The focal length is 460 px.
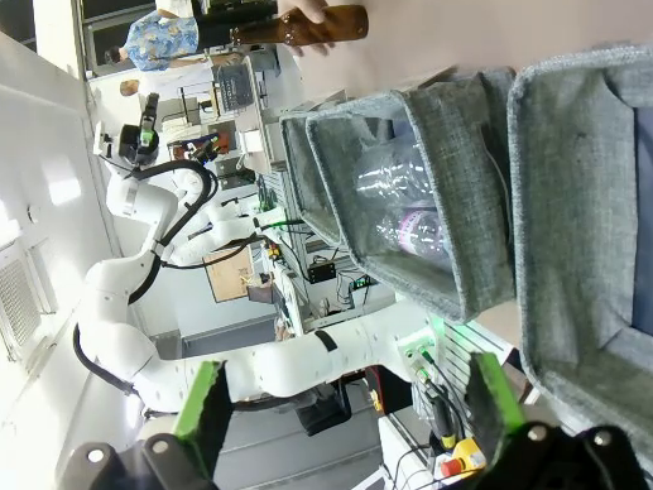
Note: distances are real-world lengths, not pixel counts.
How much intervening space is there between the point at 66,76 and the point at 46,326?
132.12 inches

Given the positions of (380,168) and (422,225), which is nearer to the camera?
(422,225)

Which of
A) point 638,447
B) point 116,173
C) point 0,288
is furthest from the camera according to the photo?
point 0,288

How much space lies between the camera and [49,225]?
3549mm

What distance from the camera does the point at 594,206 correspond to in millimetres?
289

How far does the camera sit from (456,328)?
0.855 metres

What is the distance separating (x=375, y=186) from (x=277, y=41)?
24.4 centimetres

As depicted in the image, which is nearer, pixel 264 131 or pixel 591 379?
pixel 591 379

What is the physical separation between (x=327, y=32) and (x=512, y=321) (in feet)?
1.487

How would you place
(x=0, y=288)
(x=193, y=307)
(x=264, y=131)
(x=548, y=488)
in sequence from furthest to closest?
(x=193, y=307) > (x=0, y=288) > (x=264, y=131) > (x=548, y=488)

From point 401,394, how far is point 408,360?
1361 mm

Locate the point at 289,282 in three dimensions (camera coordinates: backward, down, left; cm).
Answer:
(-237.5, 19.5, 19.3)

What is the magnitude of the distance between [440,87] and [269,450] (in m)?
4.430

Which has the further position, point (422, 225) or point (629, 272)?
point (422, 225)

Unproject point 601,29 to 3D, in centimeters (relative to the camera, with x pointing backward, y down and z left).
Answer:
(-24.7, -14.8, -18.9)

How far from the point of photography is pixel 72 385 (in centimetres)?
308.4

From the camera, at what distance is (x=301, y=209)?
972mm

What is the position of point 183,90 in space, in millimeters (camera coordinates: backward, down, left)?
(-4800, -1750, 1633)

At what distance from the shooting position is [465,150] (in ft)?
1.144

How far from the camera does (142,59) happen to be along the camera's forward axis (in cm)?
400.3

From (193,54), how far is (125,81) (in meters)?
1.096

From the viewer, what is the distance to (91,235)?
468.3cm

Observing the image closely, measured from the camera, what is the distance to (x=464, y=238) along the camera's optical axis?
1.187 ft
